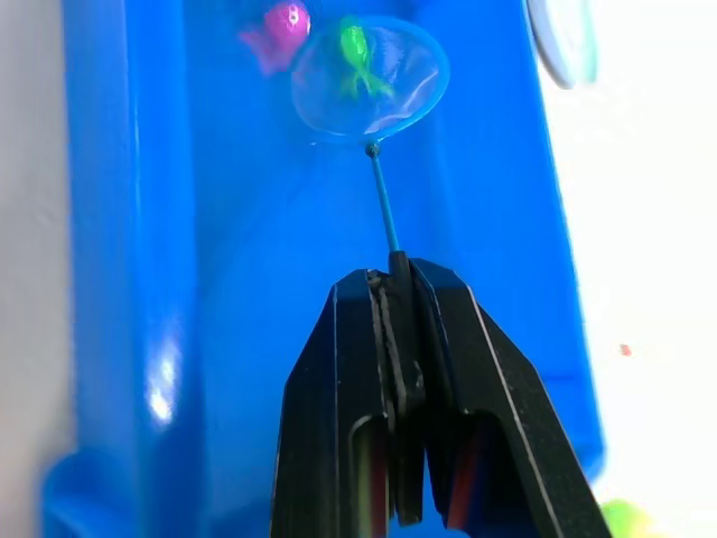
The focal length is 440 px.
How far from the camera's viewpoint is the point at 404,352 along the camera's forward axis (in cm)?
6.8

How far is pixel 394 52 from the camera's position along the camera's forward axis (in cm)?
18.0

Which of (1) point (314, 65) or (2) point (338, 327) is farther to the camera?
(1) point (314, 65)

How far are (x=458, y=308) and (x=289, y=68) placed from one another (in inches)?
6.30

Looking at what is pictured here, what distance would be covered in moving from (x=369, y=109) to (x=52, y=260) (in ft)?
0.414

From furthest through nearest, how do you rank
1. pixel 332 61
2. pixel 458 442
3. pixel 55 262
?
pixel 332 61 → pixel 55 262 → pixel 458 442

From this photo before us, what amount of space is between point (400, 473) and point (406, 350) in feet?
0.060

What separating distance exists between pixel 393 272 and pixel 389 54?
5.02 inches

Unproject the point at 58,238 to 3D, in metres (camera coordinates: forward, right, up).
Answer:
(0.128, -0.088, 0.008)

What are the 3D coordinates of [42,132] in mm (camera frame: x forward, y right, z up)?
(128, -93, 39)

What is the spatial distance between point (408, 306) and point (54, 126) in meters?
0.123

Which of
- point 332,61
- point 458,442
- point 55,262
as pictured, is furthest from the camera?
point 332,61

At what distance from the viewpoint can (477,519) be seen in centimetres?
6.2

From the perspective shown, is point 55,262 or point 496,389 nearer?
point 496,389

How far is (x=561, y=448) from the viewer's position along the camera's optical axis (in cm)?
5.6

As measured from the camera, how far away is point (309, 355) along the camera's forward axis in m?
0.065

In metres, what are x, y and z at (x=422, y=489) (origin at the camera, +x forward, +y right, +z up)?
(0.069, 0.010, -0.036)

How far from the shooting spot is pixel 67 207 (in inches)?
5.16

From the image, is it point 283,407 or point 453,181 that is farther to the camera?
point 453,181

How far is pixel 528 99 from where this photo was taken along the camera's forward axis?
0.191m

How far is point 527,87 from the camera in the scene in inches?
7.52

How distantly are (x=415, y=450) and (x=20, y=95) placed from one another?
144 mm

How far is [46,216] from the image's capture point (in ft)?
0.413
